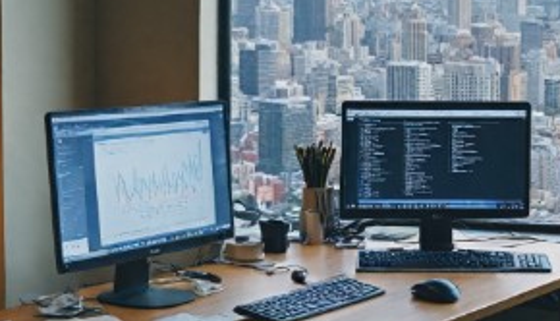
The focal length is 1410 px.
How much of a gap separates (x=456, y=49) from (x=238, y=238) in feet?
3.18

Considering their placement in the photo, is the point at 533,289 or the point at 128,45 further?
the point at 128,45

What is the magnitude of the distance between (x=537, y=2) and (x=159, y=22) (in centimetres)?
125

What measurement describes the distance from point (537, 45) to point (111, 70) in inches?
56.2

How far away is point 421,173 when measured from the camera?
423cm

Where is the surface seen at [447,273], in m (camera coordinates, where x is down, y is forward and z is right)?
(0.32, 3.96, 0.47)

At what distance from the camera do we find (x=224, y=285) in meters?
3.81

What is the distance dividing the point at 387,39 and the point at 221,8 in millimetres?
583

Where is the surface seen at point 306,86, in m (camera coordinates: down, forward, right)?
(-0.25, 4.78, 0.09)

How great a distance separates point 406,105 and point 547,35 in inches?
25.3

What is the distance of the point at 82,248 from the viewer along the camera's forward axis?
11.3ft

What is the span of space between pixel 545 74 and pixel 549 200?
41 cm

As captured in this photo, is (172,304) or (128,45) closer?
(172,304)

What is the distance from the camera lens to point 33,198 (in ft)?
14.8

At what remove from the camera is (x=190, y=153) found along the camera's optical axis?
372 cm

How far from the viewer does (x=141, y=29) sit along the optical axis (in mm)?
4739

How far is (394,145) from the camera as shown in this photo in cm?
423

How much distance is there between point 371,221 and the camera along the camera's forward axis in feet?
14.4

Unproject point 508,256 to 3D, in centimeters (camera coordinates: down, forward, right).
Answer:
(28, 410, 67)

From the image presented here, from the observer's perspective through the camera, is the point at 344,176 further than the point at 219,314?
Yes

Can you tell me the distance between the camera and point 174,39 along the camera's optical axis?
4.70 meters
